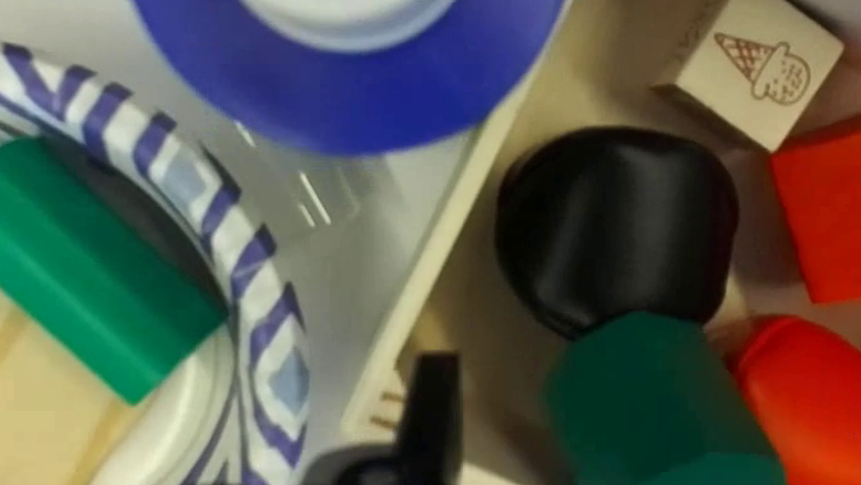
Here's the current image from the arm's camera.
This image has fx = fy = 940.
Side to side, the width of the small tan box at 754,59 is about 1.3 inches.
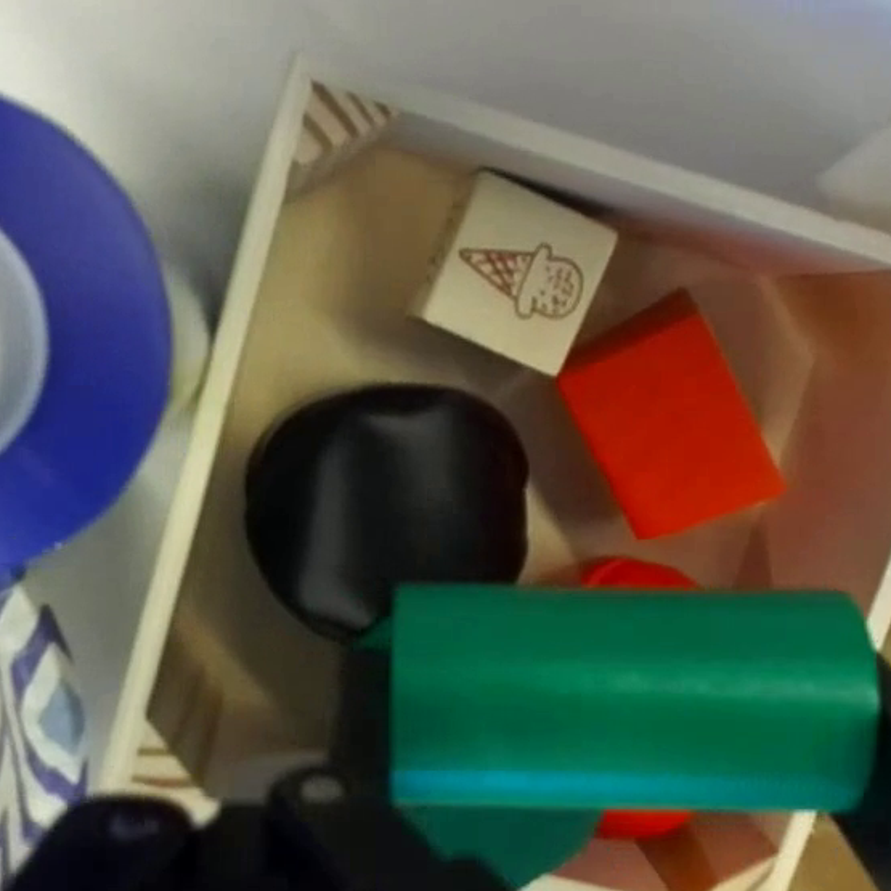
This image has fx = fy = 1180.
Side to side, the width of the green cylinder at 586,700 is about 1.1 inches.
